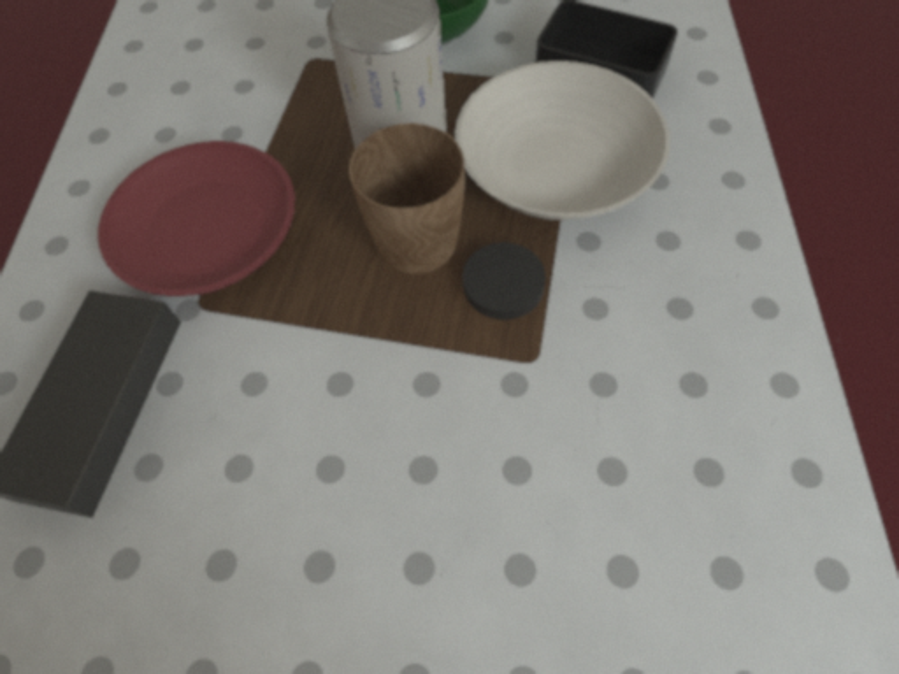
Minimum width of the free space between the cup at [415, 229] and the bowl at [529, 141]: 15 millimeters
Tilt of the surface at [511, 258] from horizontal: 0°
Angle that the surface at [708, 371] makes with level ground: 0°
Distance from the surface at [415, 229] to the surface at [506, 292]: 73 millimeters
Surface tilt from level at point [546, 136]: 0°
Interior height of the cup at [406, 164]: 69 millimeters
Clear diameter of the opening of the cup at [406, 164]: 66 millimeters
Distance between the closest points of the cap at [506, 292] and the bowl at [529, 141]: 21 millimeters
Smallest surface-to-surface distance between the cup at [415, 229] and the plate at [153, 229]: 55 millimeters
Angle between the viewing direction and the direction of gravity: 29°
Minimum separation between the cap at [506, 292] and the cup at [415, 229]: 14 millimeters
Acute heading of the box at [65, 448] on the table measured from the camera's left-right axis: 79°
